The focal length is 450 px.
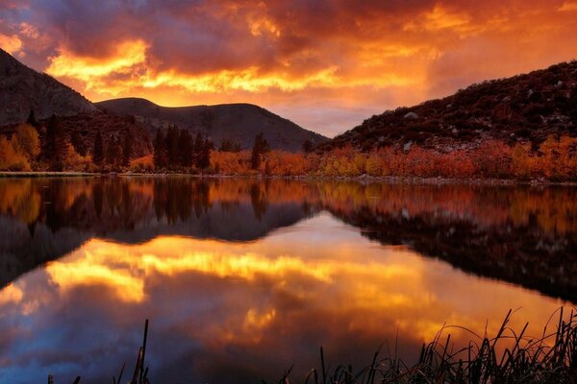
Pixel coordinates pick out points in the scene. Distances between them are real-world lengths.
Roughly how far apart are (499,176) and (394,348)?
70.3m

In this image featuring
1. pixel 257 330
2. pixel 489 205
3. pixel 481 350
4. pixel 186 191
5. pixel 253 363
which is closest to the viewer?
pixel 481 350

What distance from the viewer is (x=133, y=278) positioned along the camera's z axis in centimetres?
1108

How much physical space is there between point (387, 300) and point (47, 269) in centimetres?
879

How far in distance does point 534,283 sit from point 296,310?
648cm

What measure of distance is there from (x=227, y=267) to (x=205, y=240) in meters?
4.78

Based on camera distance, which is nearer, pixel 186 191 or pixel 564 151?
pixel 186 191

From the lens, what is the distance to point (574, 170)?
61000 millimetres

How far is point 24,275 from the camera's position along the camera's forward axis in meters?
11.1

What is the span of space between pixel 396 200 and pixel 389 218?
1090 centimetres

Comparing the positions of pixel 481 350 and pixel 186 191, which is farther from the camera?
pixel 186 191

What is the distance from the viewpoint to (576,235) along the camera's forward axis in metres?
18.2

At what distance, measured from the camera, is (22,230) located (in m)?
17.4

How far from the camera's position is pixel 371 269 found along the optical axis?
1252 centimetres

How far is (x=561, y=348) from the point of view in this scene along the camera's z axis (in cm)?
474

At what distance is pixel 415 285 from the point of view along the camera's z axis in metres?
10.9

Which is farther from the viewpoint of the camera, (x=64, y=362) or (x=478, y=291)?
(x=478, y=291)

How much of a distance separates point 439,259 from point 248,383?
9.71m

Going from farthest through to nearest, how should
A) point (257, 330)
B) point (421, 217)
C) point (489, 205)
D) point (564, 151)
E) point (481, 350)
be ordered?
point (564, 151)
point (489, 205)
point (421, 217)
point (257, 330)
point (481, 350)

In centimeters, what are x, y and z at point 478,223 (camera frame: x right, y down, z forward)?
(920, 151, 2167)

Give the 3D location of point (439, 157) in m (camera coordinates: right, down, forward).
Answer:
(26.52, -6.02, 78.81)

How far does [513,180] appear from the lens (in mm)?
66312

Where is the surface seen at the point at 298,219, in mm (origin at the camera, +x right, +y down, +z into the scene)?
(547, 1484, 24219)
